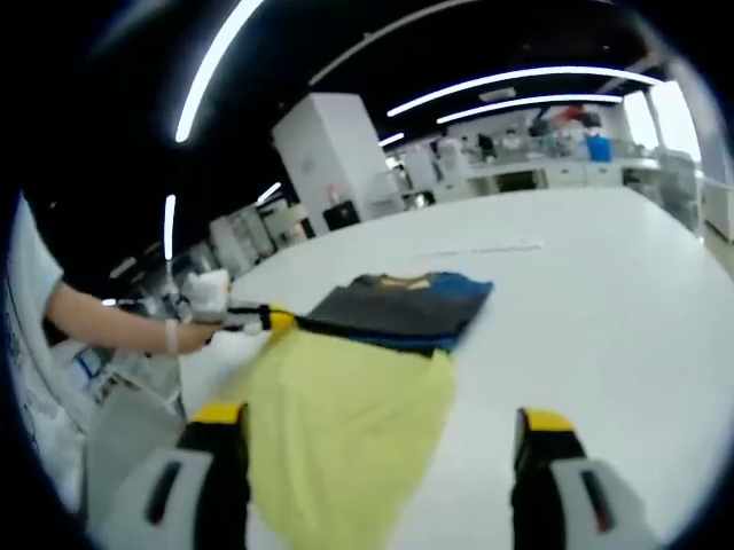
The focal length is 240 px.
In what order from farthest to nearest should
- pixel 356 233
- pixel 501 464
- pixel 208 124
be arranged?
pixel 208 124 → pixel 356 233 → pixel 501 464

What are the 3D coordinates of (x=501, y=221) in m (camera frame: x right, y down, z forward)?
(0.329, -0.200, 0.559)

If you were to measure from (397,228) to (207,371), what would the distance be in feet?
2.579

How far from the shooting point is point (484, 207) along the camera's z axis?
29.27 inches

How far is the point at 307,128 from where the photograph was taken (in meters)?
2.400

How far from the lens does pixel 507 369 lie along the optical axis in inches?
7.76

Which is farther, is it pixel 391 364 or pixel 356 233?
pixel 356 233

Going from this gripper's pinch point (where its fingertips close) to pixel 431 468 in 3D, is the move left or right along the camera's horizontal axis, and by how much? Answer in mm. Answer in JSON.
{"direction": "right", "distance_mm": 29}

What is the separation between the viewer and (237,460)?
6.1 cm

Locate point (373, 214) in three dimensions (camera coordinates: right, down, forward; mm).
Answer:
(-62, -1024, 2886)

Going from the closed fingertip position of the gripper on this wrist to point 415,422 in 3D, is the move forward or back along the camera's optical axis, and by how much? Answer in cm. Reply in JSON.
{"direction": "forward", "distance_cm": 5.7}

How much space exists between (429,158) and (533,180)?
4.825ft

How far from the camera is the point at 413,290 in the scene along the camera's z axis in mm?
382

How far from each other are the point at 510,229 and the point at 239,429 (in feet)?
1.940

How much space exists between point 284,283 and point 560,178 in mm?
2285

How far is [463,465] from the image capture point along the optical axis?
136mm

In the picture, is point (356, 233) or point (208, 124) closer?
point (356, 233)

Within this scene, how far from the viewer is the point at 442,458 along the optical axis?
149mm

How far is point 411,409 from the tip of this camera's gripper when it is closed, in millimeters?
87

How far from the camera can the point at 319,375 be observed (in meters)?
0.294

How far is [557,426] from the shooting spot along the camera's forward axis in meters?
0.068

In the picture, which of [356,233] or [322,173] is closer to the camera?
[356,233]

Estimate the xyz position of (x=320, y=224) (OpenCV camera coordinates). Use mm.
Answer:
(-795, -1003, 3141)

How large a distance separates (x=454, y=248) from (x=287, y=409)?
17.66 inches

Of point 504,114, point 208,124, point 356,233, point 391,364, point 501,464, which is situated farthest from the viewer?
point 504,114

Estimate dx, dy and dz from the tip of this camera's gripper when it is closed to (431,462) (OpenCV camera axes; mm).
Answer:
(30, 72, 22)

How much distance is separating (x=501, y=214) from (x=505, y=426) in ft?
2.069
